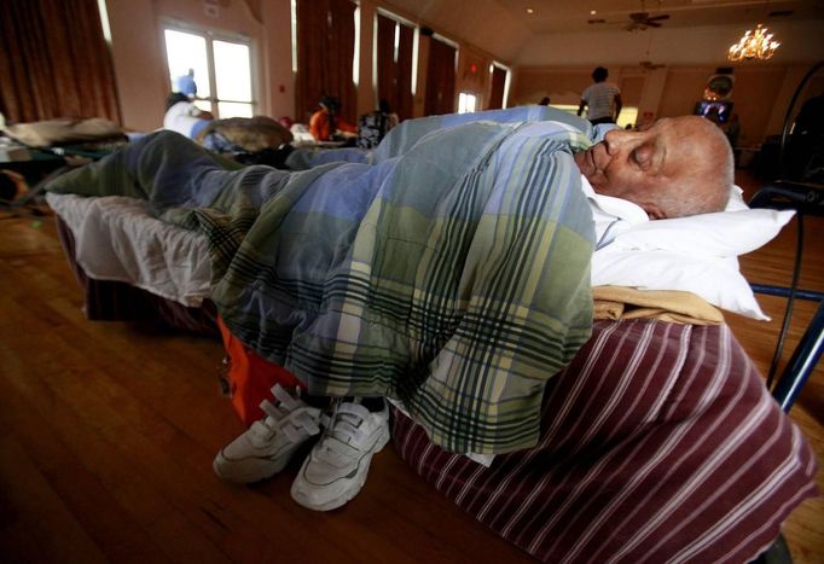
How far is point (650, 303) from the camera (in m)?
0.660
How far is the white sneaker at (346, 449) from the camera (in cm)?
83.7
